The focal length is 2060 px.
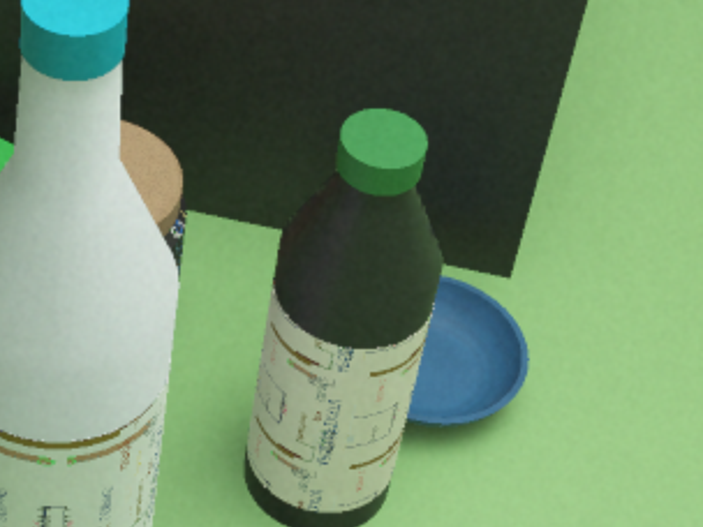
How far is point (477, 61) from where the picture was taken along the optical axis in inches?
33.49

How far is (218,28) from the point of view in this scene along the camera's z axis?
85.9 cm

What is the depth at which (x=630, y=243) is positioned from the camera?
3.162 ft

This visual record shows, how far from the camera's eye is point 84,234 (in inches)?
24.04

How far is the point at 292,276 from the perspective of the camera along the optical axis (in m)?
0.738
